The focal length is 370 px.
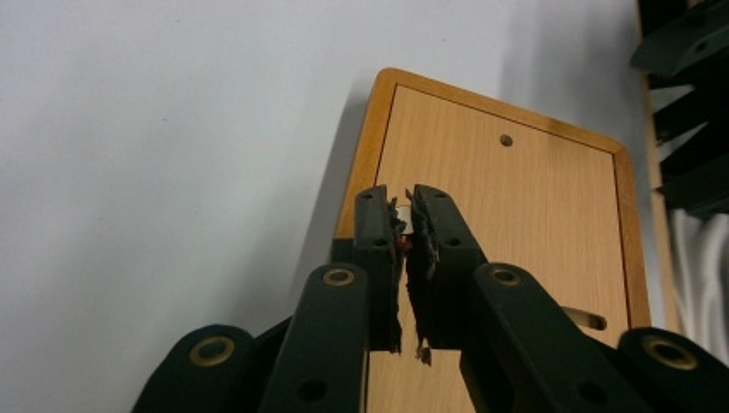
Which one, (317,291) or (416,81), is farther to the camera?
(416,81)

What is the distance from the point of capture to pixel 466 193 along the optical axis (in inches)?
5.67

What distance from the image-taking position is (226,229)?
0.134m

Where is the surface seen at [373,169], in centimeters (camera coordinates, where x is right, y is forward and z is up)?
(0.3, 13.7, 1.4)

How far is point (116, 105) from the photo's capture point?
13.7cm

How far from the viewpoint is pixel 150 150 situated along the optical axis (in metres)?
0.136

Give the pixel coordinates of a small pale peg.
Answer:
(404, 209)

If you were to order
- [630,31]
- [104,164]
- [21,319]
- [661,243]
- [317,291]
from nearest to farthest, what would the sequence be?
[317,291] → [21,319] → [104,164] → [661,243] → [630,31]

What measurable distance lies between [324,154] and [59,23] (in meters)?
0.112

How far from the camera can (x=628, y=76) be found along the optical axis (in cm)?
24.7

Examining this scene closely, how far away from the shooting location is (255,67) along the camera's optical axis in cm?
16.1

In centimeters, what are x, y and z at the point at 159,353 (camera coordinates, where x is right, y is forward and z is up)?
(-6.4, 11.5, -4.5)

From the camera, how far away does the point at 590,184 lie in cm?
16.1

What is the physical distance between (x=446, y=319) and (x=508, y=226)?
0.259ft

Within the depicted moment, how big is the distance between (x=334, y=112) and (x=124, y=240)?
0.310 ft

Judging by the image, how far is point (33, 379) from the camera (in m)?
0.104

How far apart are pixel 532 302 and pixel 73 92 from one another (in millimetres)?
163

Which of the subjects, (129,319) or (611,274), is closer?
(129,319)
